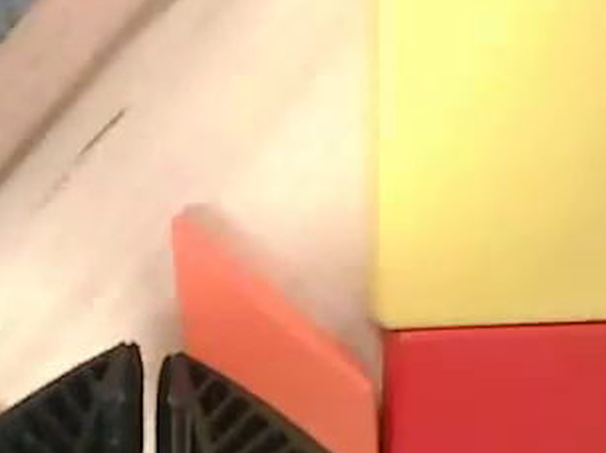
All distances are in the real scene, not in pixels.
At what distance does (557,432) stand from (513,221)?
3.1cm

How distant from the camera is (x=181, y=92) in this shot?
0.391ft

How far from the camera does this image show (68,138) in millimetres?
120

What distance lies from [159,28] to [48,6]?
0.58 inches

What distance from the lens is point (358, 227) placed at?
0.127 metres

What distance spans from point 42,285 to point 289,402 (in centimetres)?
3.8

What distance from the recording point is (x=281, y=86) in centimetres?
12.0

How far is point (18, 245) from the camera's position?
123 mm

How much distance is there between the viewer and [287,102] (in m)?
0.121

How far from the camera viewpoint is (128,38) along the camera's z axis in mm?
115

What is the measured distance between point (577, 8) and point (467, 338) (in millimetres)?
44

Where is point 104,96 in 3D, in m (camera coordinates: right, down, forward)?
(-0.026, -0.017, 0.118)

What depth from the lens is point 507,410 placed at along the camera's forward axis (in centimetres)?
12.9

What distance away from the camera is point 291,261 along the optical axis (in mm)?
127

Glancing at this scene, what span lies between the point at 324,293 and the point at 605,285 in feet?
0.120

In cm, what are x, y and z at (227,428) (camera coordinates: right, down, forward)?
(-0.9, 2.4, 10.8)

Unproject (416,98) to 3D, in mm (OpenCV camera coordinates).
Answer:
(14, -16, 118)

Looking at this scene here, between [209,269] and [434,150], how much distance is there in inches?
1.31
